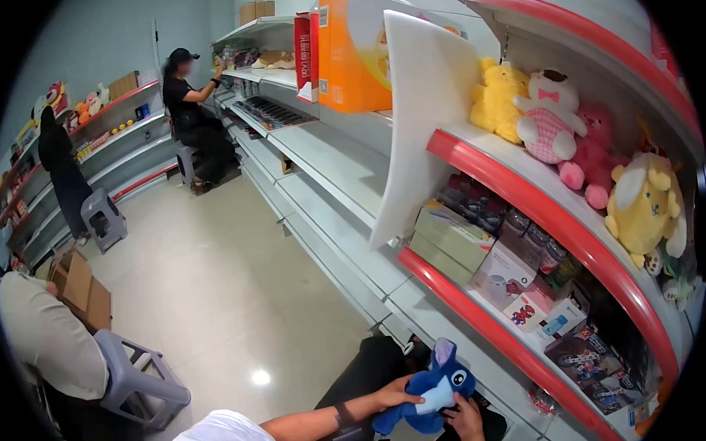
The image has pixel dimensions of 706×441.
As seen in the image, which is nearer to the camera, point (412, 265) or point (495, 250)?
point (495, 250)

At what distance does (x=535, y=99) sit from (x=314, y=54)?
49.2cm

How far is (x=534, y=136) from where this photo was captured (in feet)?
1.135

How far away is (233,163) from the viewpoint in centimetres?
201.7

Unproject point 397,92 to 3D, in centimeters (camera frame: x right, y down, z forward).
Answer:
(6.6, -19.1, 31.3)

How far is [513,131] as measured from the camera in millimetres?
387

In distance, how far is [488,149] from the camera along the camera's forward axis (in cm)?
34.4

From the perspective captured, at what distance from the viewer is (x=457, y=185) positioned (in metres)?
0.531

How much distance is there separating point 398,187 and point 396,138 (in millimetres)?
103

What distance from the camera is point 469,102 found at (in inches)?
17.48

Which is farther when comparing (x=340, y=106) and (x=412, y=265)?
(x=412, y=265)

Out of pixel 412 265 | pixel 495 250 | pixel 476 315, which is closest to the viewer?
pixel 495 250

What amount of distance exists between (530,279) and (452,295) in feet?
0.660

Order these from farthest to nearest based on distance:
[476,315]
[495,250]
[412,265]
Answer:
[412,265]
[476,315]
[495,250]

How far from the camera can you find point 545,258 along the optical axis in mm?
414

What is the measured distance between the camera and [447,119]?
0.415m

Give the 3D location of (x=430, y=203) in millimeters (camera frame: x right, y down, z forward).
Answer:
(182, -39, 538)

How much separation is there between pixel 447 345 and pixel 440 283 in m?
0.161

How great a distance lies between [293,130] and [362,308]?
0.930 metres

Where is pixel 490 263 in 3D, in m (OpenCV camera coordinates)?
(0.303, 0.094, 0.455)

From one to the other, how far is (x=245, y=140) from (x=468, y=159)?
1796 millimetres

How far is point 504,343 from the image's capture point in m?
0.431
